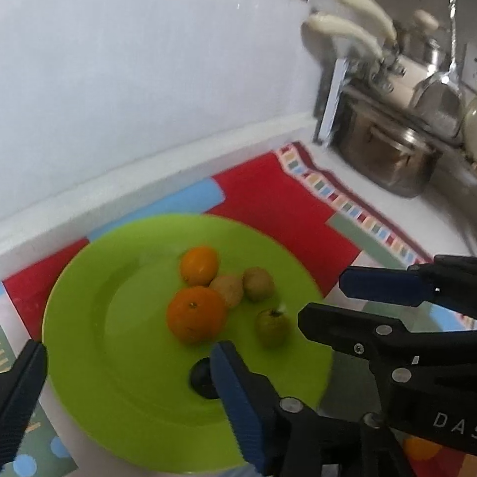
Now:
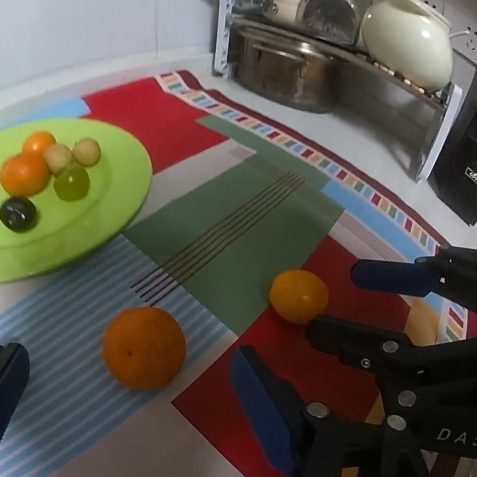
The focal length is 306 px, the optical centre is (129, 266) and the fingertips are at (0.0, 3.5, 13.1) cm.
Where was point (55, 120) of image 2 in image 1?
[198, 216]
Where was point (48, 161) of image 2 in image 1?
[222, 294]
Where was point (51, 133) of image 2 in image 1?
[216, 252]
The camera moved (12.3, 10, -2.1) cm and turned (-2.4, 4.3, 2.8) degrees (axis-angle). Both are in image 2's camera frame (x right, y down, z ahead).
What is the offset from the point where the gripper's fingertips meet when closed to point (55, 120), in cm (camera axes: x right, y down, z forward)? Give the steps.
In image 1: (198, 216)
Lens distortion: too large to triangulate
Depth by eye ≈ 30.0 cm
Right of the camera ≈ -8.0 cm
Down from the camera ≈ -15.9 cm
Offset = (right, down, depth) − fingertips = (-8.0, -15.9, 30.0) − (0.0, 3.5, 13.1) = (-8.0, -19.4, 16.9) cm
Between the fingers? no
